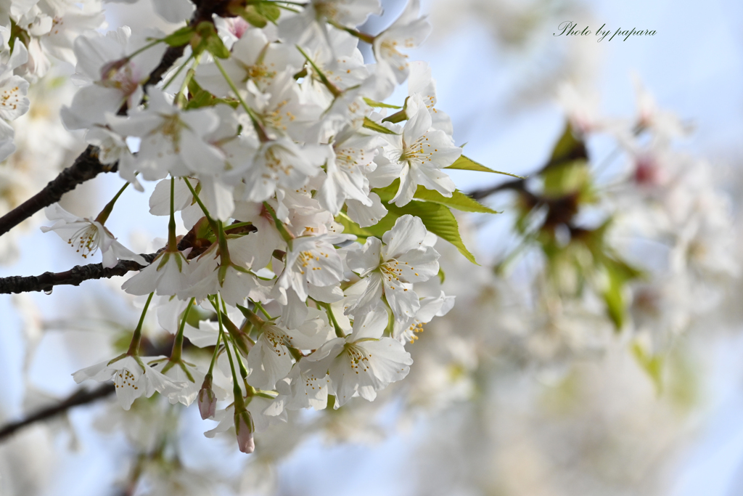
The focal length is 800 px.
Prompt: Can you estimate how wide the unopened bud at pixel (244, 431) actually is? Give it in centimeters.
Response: 0.6 centimetres

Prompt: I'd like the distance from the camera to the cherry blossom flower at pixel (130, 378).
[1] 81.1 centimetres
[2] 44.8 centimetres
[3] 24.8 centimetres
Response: 3

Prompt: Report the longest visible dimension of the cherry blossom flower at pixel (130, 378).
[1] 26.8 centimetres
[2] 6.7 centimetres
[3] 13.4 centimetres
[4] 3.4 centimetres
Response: 4

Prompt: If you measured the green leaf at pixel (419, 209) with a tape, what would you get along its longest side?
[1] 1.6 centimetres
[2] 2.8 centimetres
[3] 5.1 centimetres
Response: 3

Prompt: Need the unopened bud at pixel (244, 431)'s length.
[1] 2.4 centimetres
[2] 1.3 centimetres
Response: 2

